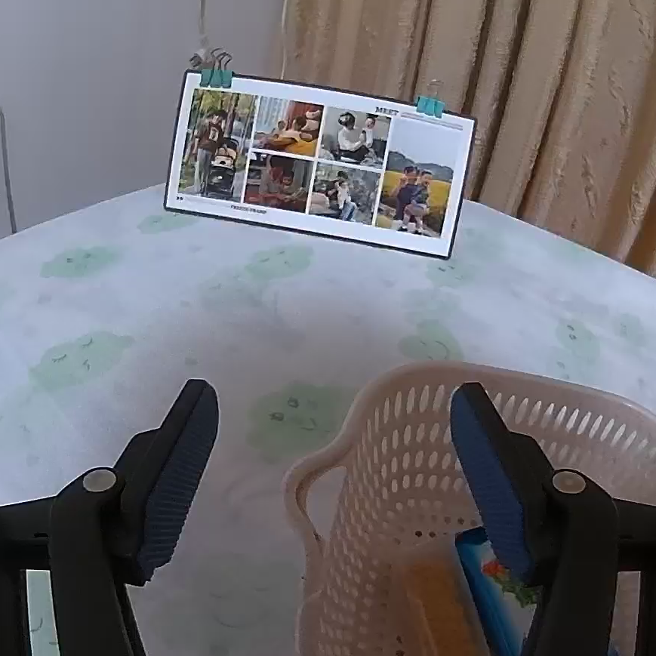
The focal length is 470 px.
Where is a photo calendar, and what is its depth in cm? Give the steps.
Location: (323, 164)
Endpoints: (306, 233), (330, 90)
Span in pixels = √((330 - 306)² + (233 - 90)²) = 145 px
Physical span ≈ 13.9 cm
Distance = focal length · physical span / span in pixels = 470 · 13.9 / 145 = 45.1 cm
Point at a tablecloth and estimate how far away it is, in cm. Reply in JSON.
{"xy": [149, 315], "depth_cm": 30.3}
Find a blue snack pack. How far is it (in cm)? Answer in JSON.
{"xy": [481, 587], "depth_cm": 14.9}
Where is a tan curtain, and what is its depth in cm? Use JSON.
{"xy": [632, 20], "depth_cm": 67.1}
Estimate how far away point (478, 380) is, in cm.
19.4
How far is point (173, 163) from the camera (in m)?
0.436
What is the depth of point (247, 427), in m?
0.237
